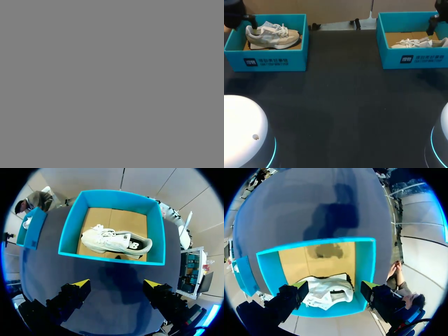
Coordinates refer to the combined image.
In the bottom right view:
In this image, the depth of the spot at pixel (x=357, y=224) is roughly 29 centimetres.
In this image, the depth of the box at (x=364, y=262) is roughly 24 centimetres.
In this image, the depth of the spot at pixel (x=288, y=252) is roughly 28 centimetres.
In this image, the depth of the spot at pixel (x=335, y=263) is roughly 31 centimetres.
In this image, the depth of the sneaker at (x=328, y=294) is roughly 23 centimetres.
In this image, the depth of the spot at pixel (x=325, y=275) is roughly 32 centimetres.
